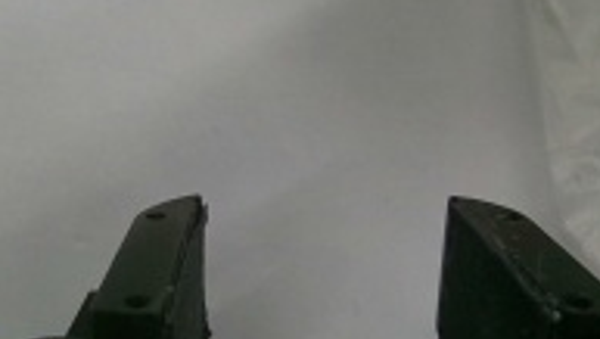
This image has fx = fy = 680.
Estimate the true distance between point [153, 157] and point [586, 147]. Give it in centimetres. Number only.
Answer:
10.6
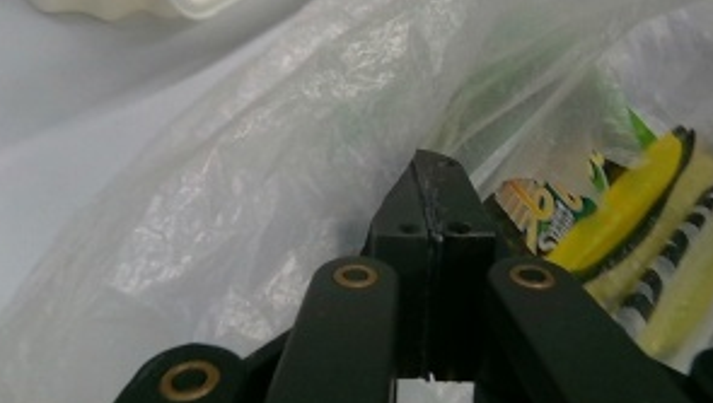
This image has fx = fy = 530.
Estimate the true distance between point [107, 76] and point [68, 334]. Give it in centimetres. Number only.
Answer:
9.8
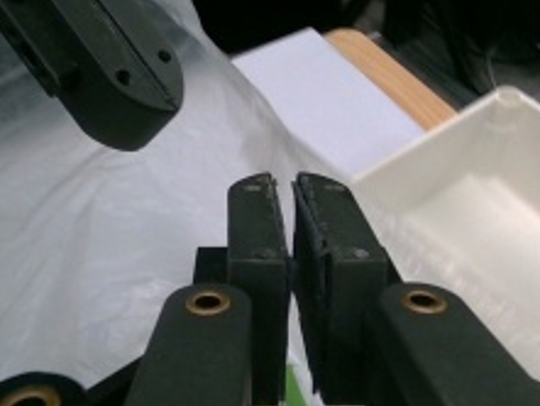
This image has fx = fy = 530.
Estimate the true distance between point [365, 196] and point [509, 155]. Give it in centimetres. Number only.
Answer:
13.9
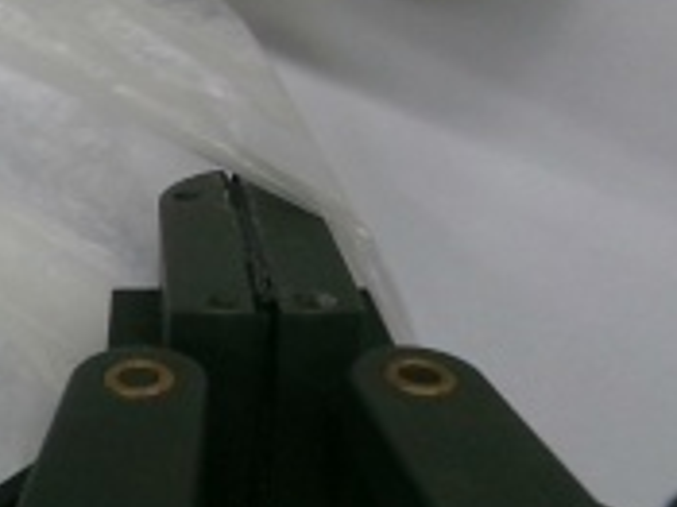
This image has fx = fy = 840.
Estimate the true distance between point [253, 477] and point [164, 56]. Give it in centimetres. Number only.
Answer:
5.7
